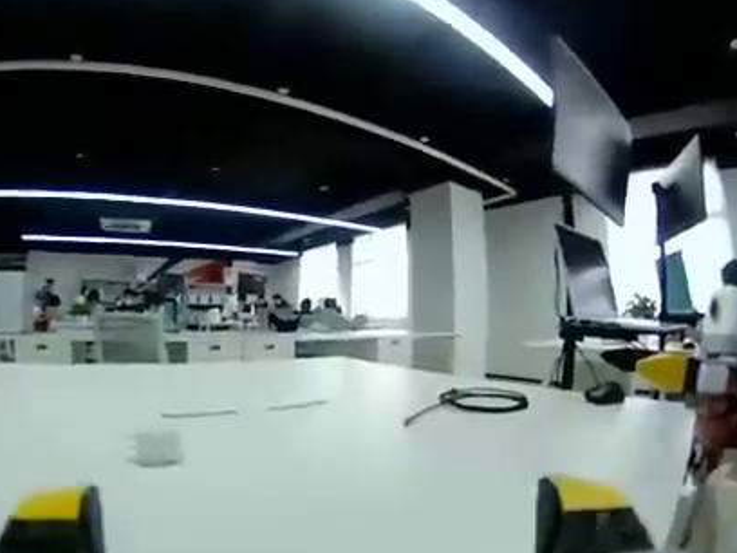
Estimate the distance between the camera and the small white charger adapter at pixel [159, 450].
~32cm
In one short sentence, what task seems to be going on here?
A gripper seems to be getting ready to handle the small items on a white table.
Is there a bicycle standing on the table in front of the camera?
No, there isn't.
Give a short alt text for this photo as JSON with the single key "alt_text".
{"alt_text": "A wide-angle view from a gripper over a white table in an office with a dark ceiling and bright strip lights"}
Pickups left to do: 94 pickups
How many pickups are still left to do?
94 pickups
